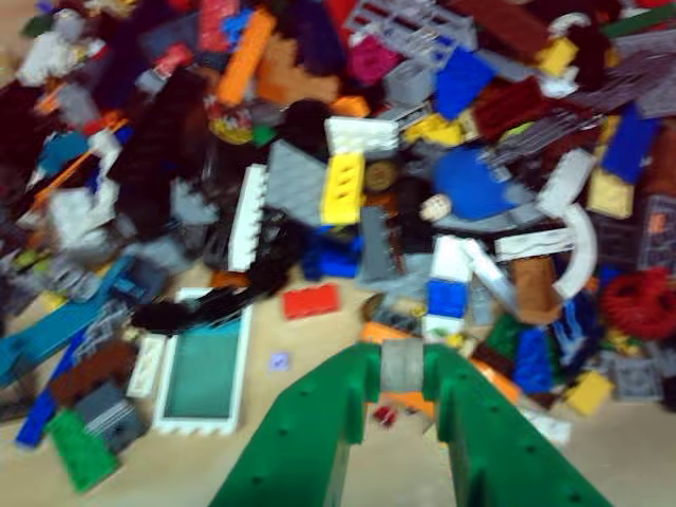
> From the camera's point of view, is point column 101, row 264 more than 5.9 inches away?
Yes
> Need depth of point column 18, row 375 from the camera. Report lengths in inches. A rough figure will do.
8 inches
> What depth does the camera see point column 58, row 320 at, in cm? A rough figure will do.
20 centimetres
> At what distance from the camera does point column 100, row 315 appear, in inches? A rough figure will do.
8 inches
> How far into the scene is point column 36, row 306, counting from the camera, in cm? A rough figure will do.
21 centimetres
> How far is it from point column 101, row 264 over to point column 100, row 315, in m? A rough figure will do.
0.03 metres
